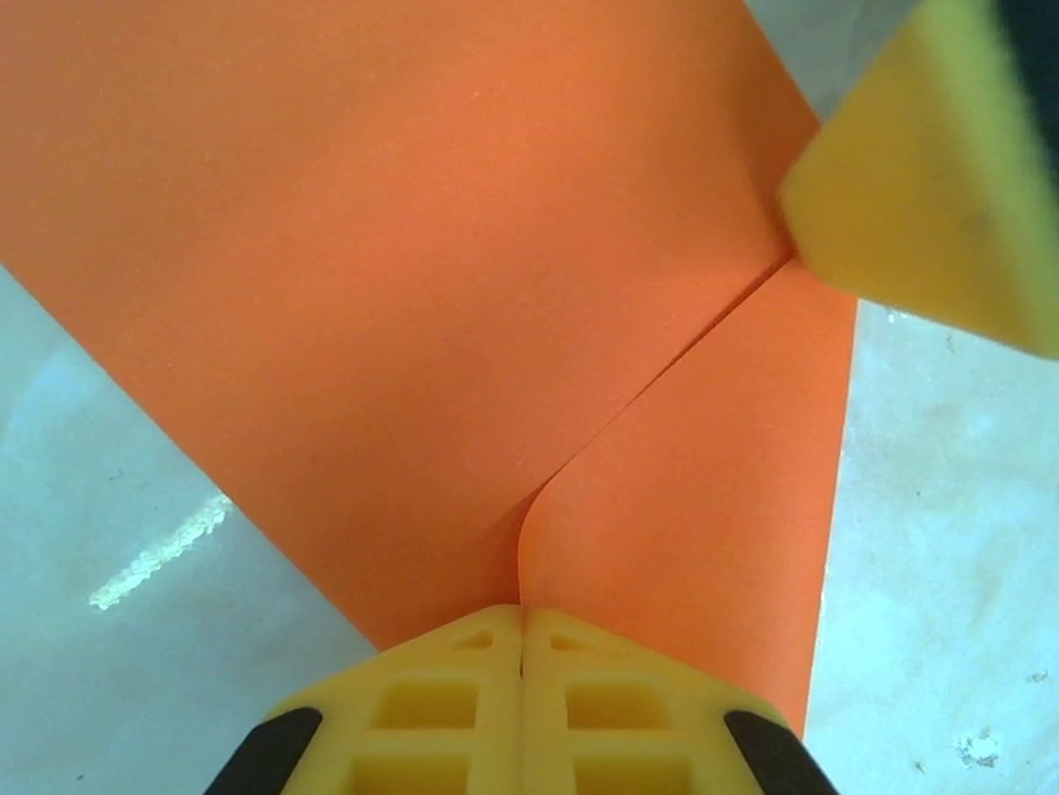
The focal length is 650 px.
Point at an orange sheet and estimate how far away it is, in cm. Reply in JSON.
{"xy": [384, 247], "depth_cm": 8.6}
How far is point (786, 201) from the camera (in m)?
0.088
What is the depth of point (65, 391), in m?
0.082
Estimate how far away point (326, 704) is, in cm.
6.5
